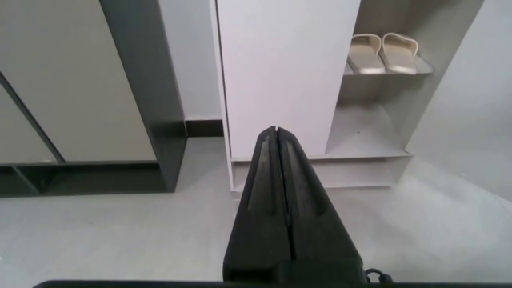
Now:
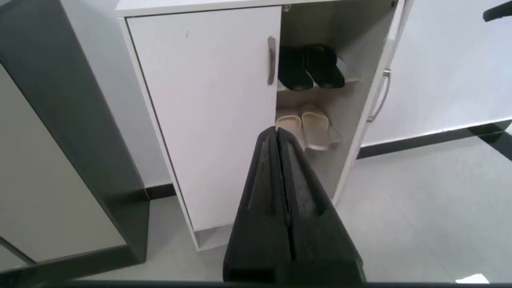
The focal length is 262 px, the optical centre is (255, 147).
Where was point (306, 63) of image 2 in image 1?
out of view
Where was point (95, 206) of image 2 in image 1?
[129, 97]
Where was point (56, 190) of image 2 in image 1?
[89, 63]
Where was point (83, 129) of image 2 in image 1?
[128, 0]
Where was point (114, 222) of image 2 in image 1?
[146, 126]
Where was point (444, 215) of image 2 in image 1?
out of view
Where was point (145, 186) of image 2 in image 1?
[185, 118]
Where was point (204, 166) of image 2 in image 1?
[258, 62]
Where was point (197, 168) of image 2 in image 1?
[249, 63]
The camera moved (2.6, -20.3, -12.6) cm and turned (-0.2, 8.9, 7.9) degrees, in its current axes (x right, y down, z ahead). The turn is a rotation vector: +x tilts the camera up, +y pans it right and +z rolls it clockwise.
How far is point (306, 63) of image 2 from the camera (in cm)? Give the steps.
In image 1: out of view, so can't triangulate
Depth ≈ 65.6 cm
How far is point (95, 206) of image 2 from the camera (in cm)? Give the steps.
In image 1: (129, 97)
Lens distortion: small
Without the rotation = (129, 97) rotated by (0.2, -8.9, -7.9) degrees = (68, 114)
Shift in y = 114 - 206 = -92 px
Pixels from centre = 114 - 147 = -33 px
Depth = (focal length · move down - pixels from centre · move ahead) / shift = (262 · (-20.3) - (-33) · (-12.6)) / (-92) = (-5318.6 - 415.8) / (-92) = -5734.4 / (-92) = 62.3 cm
